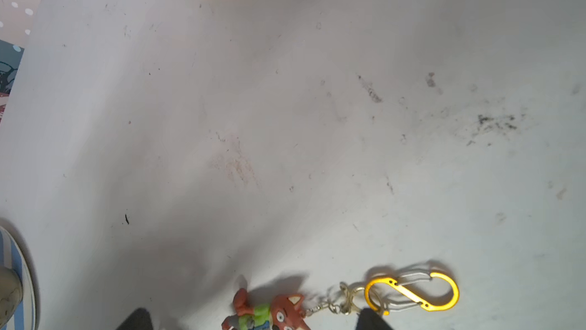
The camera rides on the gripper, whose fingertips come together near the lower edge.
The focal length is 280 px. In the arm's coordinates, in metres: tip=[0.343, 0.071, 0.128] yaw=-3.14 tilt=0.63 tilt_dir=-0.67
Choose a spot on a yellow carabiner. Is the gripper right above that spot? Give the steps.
Yellow carabiner: pixel (389, 281)
Where the gripper would land: (339, 226)
Error right in the image ≈ 0.033 m
Error up in the image ≈ -0.028 m
Image right, in the arm's axes = (cos(yaw), sin(yaw)) = (cos(-3.14), sin(-3.14)) = (-1.000, -0.002)
Image up, in the arm's axes = (-sin(yaw), cos(yaw)) = (0.002, -1.000)
Move = error right × image right + error up × image up = 0.033 × (-1.000, -0.002) + (-0.028) × (0.002, -1.000) = (-0.033, 0.028) m
Goal = tip + move = (0.343, 0.071) + (-0.033, 0.028) = (0.310, 0.099) m
Length of the move = √((-0.033)² + 0.028²) = 0.043 m
Lined up (within 0.02 m)? 0.043 ≥ 0.02, so no
